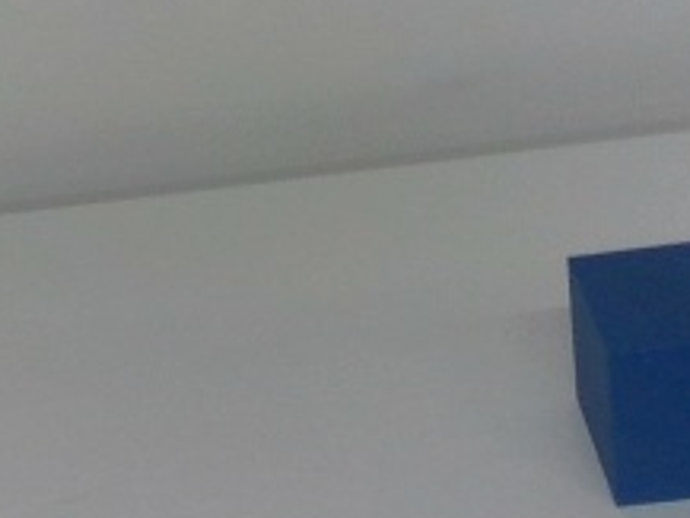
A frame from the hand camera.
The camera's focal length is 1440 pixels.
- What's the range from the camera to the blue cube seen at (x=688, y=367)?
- 0.382 m.
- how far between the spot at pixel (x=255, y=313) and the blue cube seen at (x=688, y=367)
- 0.175 m.
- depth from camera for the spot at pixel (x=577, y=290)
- 0.411 m.
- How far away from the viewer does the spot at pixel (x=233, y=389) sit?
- 0.469 m.
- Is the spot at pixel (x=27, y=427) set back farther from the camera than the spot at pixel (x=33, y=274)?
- No.
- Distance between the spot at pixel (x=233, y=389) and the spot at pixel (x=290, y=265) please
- 0.079 m.
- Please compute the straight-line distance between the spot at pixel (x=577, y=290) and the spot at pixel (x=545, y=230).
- 0.127 m.
